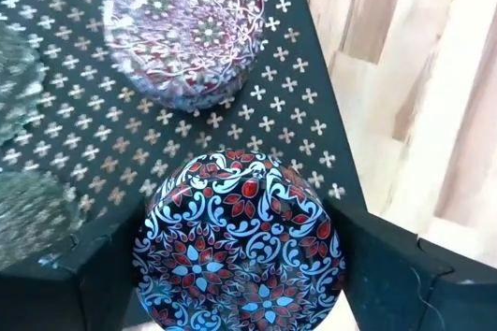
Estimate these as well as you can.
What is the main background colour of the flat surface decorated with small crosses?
The surface is mainly black or very dark grey.
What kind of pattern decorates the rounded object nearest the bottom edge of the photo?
Floral motifs with curling scrolls
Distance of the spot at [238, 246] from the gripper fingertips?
Roughly 0.029 m
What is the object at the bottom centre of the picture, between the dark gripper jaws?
A rounded, ornately decorated object
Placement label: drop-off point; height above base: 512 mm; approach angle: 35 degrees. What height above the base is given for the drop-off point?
512 mm
